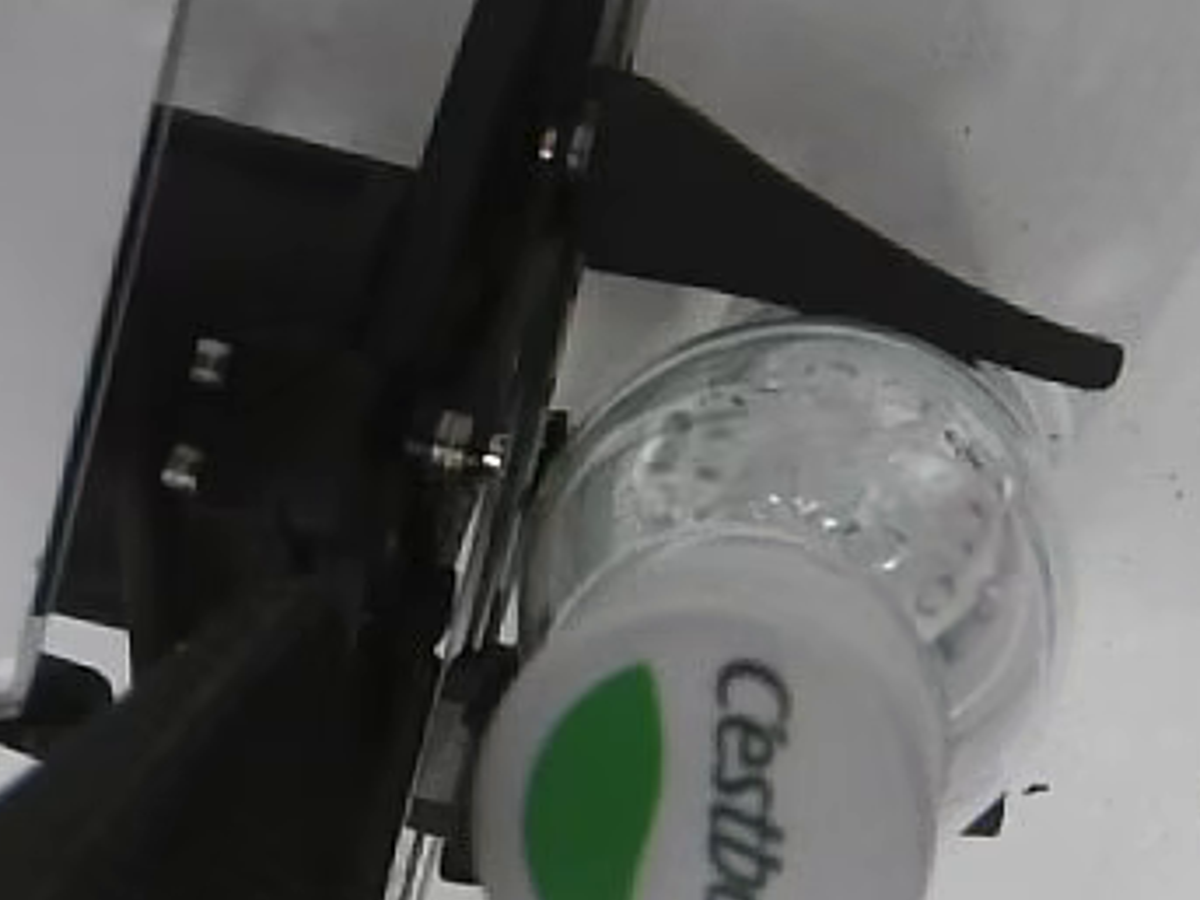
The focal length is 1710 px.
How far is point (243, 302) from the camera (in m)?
0.180
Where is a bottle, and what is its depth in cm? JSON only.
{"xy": [792, 590], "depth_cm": 11.3}
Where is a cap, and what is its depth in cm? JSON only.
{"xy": [715, 754], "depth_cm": 10.8}
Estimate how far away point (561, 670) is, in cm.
11.1
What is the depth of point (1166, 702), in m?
0.284
